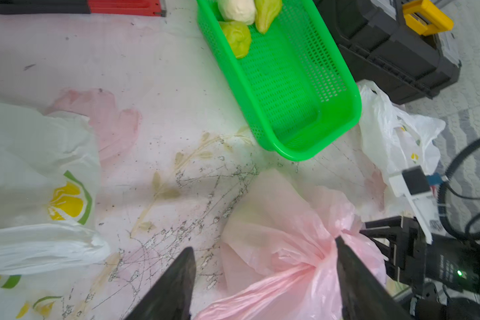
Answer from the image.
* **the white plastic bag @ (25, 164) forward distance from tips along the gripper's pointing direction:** 9.9 cm
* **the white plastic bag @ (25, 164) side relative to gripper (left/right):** left
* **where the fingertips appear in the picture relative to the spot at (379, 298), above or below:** above
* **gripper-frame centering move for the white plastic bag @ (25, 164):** left 20.8 cm / down 2.3 cm
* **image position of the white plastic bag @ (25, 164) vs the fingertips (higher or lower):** higher
